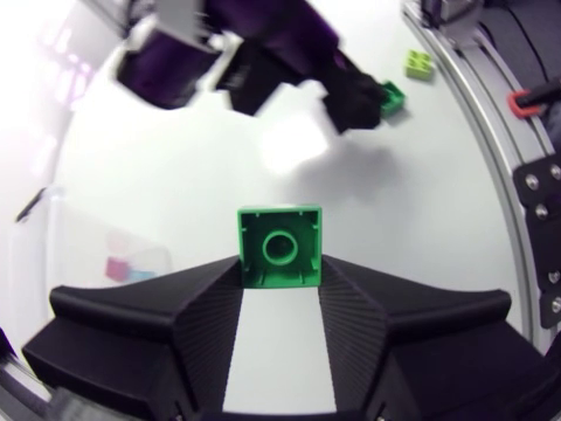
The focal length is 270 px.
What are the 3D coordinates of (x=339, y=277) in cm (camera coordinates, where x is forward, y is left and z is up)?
(8.0, -1.8, -2.1)

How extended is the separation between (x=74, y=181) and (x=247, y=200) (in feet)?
1.557

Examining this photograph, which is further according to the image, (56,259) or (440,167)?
(440,167)

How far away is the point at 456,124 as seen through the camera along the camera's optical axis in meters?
0.238

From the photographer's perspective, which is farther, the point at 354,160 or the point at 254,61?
the point at 354,160

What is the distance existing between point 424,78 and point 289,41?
20.1 cm

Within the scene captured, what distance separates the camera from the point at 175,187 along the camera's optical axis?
1.138 feet

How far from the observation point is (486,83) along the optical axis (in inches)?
7.72

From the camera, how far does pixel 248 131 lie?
0.327 meters

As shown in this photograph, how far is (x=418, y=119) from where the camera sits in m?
0.255

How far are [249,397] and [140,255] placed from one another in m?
0.205

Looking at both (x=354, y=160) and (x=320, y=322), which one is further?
(x=354, y=160)

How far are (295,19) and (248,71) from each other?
0.177ft

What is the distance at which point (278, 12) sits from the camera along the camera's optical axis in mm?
138

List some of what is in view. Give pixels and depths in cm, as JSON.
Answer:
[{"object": "green duplo brick", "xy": [281, 244], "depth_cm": 11.3}]

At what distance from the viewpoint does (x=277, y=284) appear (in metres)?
0.107

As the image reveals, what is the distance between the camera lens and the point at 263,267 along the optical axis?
114 millimetres

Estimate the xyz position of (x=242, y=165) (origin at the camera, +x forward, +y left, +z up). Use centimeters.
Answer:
(31.7, 4.6, 5.5)
